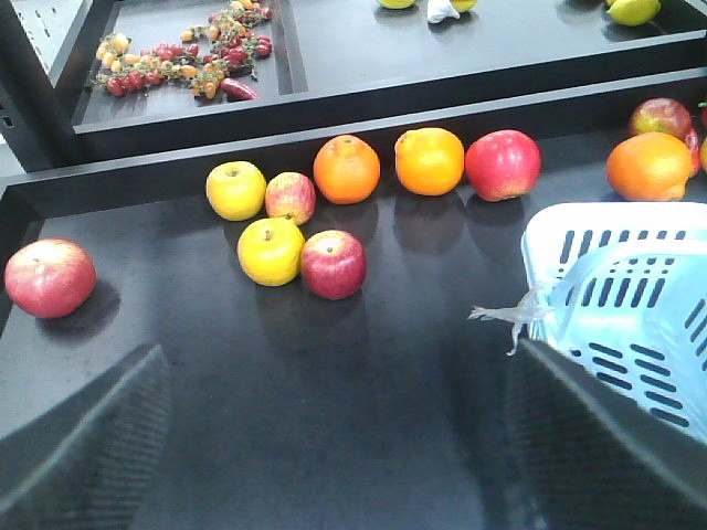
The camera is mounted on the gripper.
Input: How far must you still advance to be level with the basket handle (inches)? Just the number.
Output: 10
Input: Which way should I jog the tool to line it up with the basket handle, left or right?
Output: right
